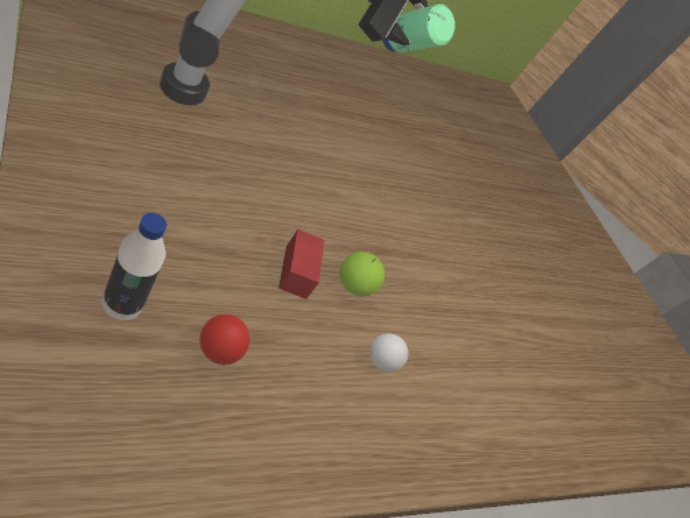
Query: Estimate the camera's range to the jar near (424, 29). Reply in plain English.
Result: The jar near (424, 29) sits about 1004 mm away.
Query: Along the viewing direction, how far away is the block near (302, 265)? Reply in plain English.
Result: Maybe 912 mm.
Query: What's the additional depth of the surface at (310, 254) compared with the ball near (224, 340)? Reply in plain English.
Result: About 185 mm further away.
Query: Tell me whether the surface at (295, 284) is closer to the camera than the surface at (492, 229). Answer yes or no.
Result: Yes.
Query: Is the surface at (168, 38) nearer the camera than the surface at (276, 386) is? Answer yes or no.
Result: No.
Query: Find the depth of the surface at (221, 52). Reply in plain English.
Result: Estimated at 1244 mm.
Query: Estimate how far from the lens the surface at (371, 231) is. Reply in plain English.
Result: 1116 mm, roughly.
